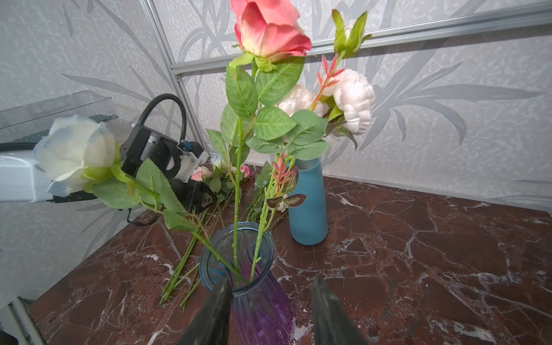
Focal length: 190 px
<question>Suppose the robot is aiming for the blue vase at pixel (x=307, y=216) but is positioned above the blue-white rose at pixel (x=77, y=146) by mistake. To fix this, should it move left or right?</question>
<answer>right</answer>
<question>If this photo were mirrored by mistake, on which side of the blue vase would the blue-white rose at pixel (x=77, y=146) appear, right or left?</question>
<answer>right</answer>
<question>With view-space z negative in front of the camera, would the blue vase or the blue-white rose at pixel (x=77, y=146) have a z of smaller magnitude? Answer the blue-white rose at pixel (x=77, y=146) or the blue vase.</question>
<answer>the blue-white rose</answer>
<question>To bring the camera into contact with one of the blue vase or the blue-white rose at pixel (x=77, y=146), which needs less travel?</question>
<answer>the blue-white rose</answer>
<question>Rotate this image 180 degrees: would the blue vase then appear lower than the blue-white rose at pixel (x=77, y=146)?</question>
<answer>no</answer>
